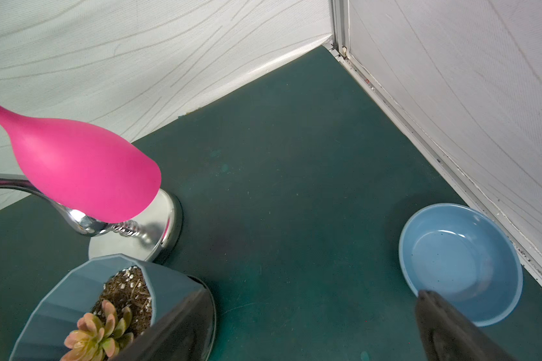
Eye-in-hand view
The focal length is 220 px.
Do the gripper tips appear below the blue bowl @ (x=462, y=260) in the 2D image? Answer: Yep.
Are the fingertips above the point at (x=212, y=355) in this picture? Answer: Yep.
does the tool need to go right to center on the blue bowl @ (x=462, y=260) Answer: yep
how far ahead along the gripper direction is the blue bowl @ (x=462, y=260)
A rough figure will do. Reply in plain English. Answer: The fingertips would draw even with the blue bowl @ (x=462, y=260) after a forward move of 6 inches.
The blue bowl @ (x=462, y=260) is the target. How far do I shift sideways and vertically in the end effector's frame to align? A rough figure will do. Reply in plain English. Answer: The sideways and vertical offset from the gripper's axis to the blue bowl @ (x=462, y=260) is 7 inches right and 4 inches down.
